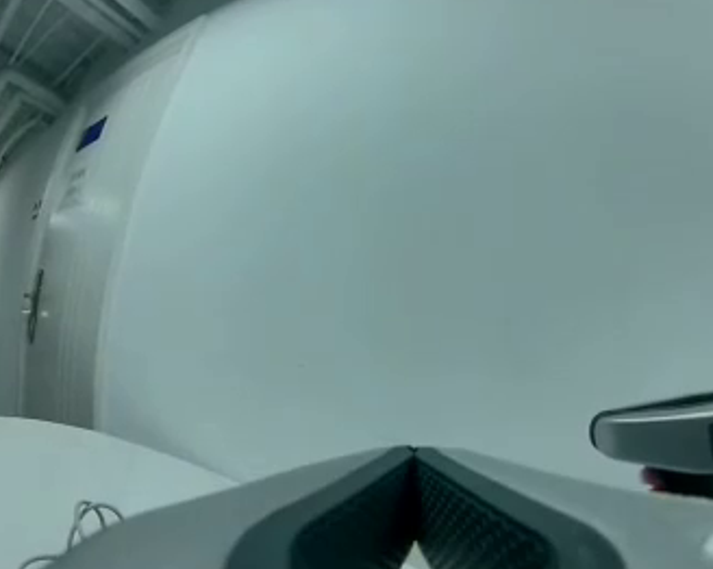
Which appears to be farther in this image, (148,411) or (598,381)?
(148,411)

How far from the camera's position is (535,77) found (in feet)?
1.518

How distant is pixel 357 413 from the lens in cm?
49.9

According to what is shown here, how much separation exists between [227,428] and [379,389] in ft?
1.092

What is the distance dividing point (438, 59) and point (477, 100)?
13.8 centimetres

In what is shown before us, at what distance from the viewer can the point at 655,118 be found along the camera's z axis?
1.199 feet

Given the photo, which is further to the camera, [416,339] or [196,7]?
[196,7]

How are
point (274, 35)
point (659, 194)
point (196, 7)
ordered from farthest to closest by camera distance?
1. point (196, 7)
2. point (274, 35)
3. point (659, 194)

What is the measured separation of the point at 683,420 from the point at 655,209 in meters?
0.419

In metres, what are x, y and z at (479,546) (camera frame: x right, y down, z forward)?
(0.028, 0.066, 0.065)

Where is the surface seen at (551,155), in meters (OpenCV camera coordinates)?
(0.298, -0.205, 0.435)

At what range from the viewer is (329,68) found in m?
0.659

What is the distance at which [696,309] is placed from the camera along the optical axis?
312 mm

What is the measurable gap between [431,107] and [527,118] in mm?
171

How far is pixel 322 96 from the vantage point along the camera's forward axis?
0.648 metres

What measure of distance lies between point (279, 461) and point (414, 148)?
0.598 meters

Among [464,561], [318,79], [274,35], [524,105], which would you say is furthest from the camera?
[274,35]

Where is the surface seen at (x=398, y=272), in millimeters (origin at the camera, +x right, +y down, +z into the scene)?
(66, -19, 509)

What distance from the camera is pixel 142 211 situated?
85.9cm

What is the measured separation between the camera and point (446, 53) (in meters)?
0.544

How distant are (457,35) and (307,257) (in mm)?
533

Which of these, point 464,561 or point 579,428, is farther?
point 579,428

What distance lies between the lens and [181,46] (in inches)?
39.56
